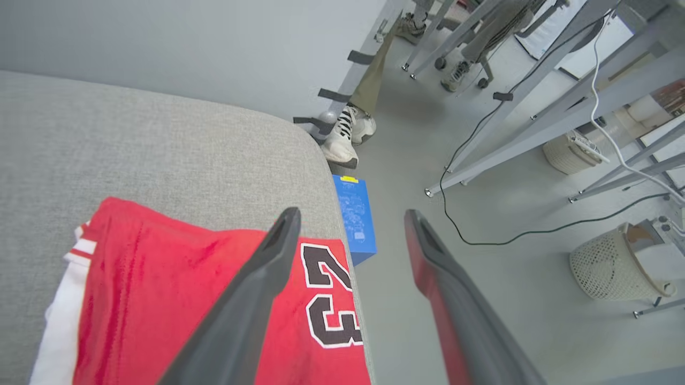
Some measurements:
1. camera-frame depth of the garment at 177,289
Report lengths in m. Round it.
0.17 m
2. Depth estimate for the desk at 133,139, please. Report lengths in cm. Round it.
24 cm
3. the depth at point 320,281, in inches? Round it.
10 in
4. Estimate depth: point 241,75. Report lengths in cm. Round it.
47 cm
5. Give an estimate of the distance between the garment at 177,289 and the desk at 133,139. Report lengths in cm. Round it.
16 cm
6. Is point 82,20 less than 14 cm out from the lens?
no
